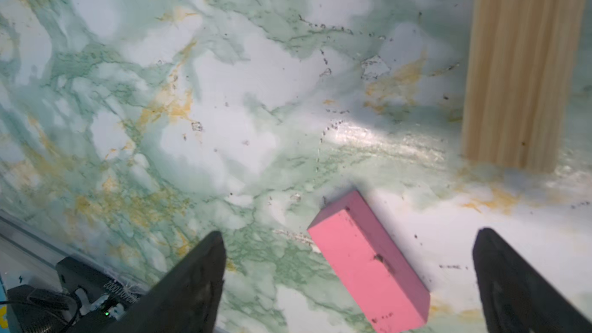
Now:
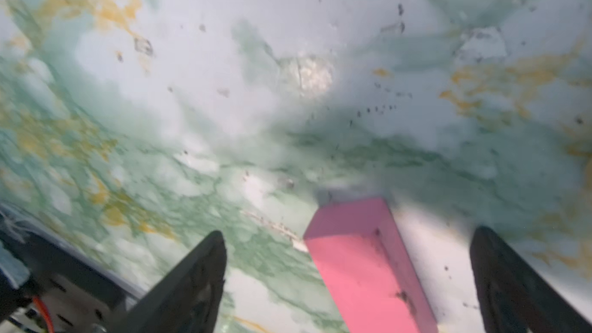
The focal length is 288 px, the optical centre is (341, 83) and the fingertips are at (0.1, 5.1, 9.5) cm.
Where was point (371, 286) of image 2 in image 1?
[357, 256]
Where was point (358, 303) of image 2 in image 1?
[354, 274]
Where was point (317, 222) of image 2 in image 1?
[317, 220]
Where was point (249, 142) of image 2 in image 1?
[267, 173]
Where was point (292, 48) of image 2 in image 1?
[276, 101]
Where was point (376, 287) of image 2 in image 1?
[360, 256]
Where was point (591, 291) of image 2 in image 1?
[517, 225]
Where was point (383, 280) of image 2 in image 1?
[362, 248]
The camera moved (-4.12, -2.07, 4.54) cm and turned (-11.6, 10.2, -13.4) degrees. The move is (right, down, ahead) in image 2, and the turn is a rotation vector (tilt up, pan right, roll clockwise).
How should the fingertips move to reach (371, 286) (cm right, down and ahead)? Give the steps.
Match in image 1: (357, 256)
Lens distortion: small
Without the rotation = (357, 256) rotated by (11.6, -10.2, 13.4) degrees = (276, 180)
Disparity in y = 180 − 286 = -106 px
Pixels from centre = 180 − 83 = 97 px
Depth = (focal length × move down − pixels from centre × move ahead) / disparity = (288 × (-2.07) − 97 × 4.54) / (-106) = (-596.16 − 440.38) / (-106) = -1036.54 / (-106) = 9.8 cm
Right of the camera ≈ 1.0 cm
Down from the camera ≈ 6.5 cm
From the fingertips = (right, down, depth) − fingertips = (1.0, 6.5, 9.8) − (0.1, 5.1, 9.5) = (0.9, 1.4, 0.3) cm
Is that point where the fingertips would close? maybe
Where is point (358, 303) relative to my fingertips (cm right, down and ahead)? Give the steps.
Match in image 1: (354, 274)
Lens distortion: small
Without the rotation = (354, 274) rotated by (11.6, -10.2, 13.4) degrees = (269, 195)
Disparity in y = 195 − 303 = -108 px
Pixels from centre = 195 − 83 = 112 px
Depth = (focal length × move down − pixels from centre × move ahead) / disparity = (288 × (-2.07) − 112 × 4.54) / (-108) = (-596.16 − 508.48) / (-108) = -1104.64 / (-108) = 10.2 cm
Right of the camera ≈ 0.6 cm
Down from the camera ≈ 7.3 cm
From the fingertips = (right, down, depth) − fingertips = (0.6, 7.3, 10.2) − (0.1, 5.1, 9.5) = (0.5, 2.2, 0.7) cm
Is that point where the fingertips would close? no
